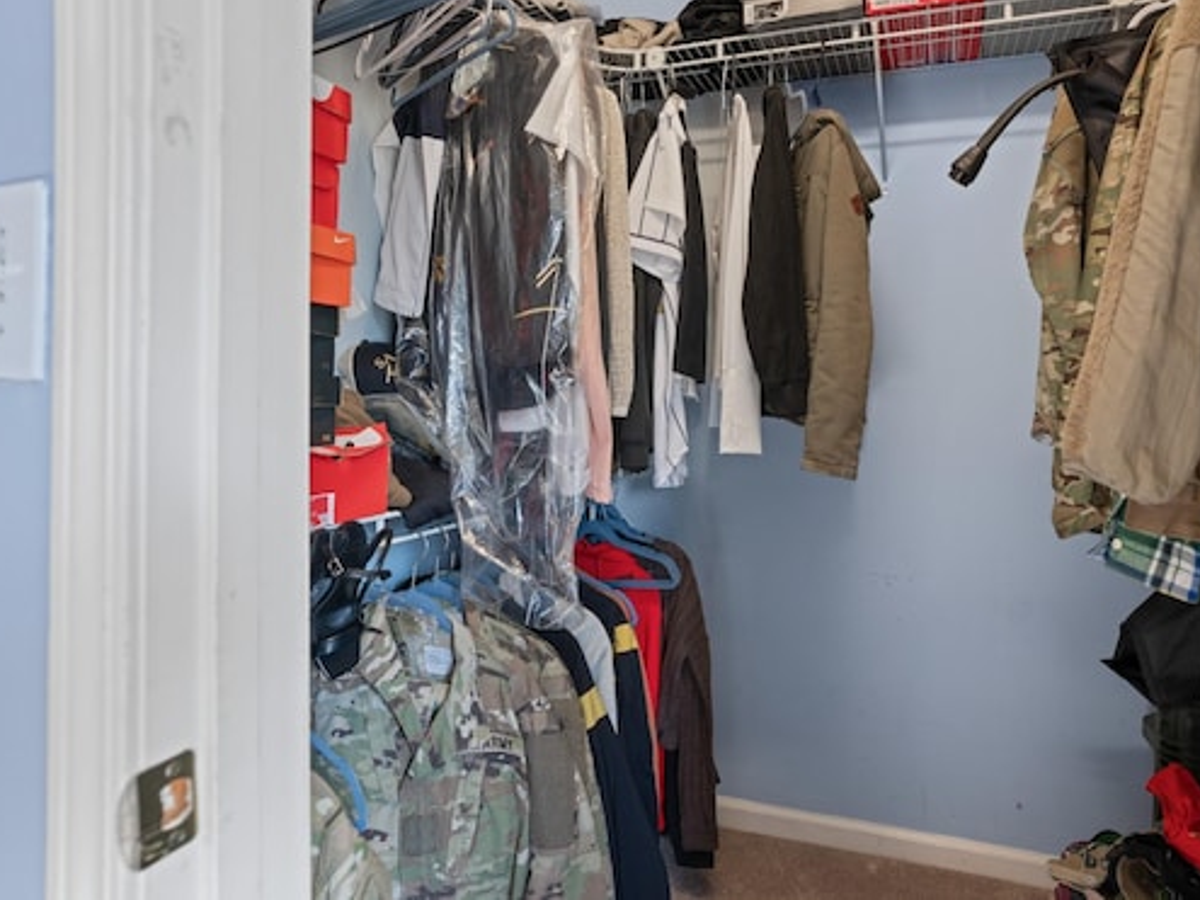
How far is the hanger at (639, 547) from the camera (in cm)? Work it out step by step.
Edges: (582, 515), (679, 586)
Real size ~ 30.5 cm
Apparent size = sqrt((679 - 582)**2 + (586 - 515)**2) = 120 px
Focal length ~ 690 px
Depth = focal length * real size / apparent size = 690 * 30.5 / 120 = 175.4 cm
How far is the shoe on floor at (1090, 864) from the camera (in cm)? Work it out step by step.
Edges: (1049, 875), (1122, 834)
Real size ~ 15.6 cm
Apparent size = sqrt((1122 - 1049)**2 + (875 - 834)**2) = 84 px
Depth = focal length * real size / apparent size = 690 * 15.6 / 84 = 128.1 cm
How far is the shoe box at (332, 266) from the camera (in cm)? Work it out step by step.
Edges: (332, 227), (330, 307)
Real size ~ 12.8 cm
Apparent size = sqrt((332 - 330)**2 + (307 - 227)**2) = 80 px
Depth = focal length * real size / apparent size = 690 * 12.8 / 80 = 110.4 cm
